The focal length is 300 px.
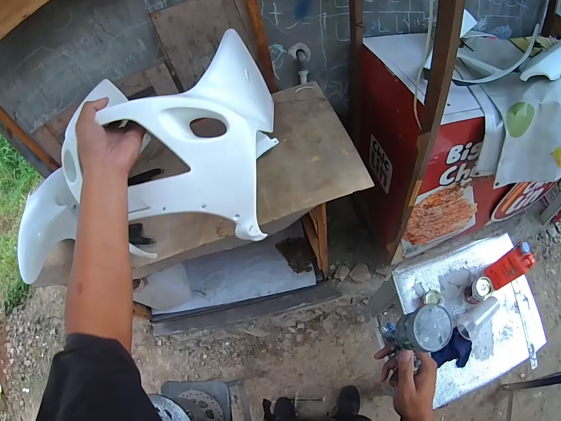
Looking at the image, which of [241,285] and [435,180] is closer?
[435,180]

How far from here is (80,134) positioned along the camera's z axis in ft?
1.168

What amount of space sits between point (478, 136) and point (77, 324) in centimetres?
102.8

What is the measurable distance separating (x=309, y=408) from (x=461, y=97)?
1.486 m

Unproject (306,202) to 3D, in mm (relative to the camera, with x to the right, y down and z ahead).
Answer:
(65, -21, 765)

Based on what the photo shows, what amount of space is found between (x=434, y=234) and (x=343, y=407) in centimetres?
94.5

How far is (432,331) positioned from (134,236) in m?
0.865

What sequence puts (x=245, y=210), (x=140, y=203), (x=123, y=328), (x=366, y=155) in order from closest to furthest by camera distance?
(x=123, y=328), (x=140, y=203), (x=245, y=210), (x=366, y=155)

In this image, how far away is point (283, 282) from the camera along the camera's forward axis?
4.772 ft

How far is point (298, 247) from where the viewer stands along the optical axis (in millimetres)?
1508

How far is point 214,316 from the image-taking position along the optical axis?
1522 millimetres

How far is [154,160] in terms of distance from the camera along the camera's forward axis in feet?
3.111

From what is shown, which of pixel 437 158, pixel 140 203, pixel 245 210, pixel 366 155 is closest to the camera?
pixel 140 203

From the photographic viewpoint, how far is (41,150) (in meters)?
0.893

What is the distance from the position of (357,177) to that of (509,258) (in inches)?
21.26

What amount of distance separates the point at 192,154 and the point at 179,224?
17.57 inches

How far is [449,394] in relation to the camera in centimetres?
66.2

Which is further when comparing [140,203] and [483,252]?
[483,252]

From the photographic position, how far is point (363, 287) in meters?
1.540

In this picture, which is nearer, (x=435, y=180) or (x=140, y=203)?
(x=140, y=203)

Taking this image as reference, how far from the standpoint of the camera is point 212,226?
0.822 metres

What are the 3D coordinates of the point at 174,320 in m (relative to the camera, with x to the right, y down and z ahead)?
(-0.605, 0.629, 1.570)

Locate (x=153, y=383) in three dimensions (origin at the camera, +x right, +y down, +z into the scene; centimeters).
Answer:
(-72.6, 99.7, 141.9)
